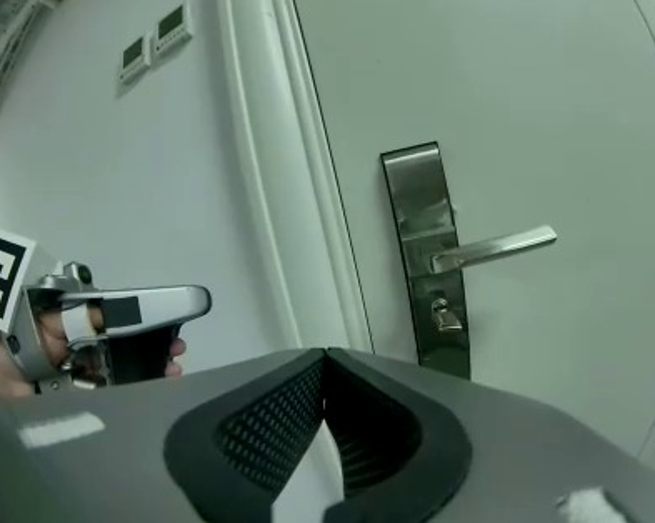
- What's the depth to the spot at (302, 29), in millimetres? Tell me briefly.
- It's 254 mm away.
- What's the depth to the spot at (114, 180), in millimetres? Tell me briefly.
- It's 403 mm away.
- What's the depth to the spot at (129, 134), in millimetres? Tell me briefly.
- It's 366 mm away.
